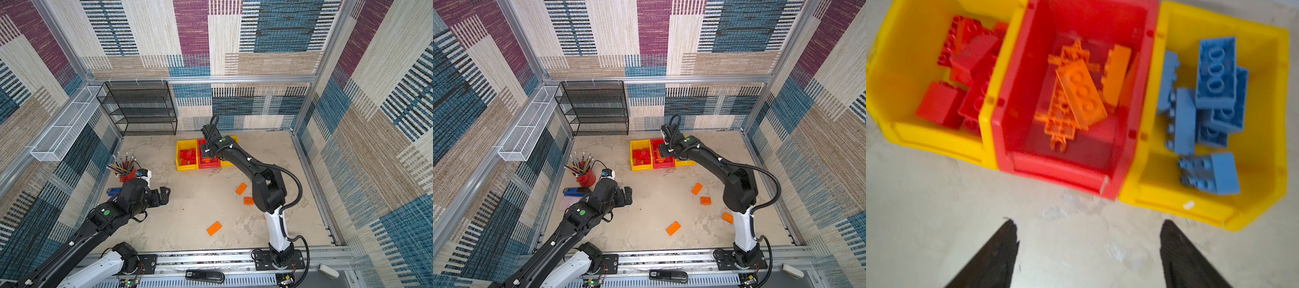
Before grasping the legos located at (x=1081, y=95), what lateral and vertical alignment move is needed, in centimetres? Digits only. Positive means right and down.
-0.9, -0.9
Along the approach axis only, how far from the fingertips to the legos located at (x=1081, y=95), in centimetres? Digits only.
14.7
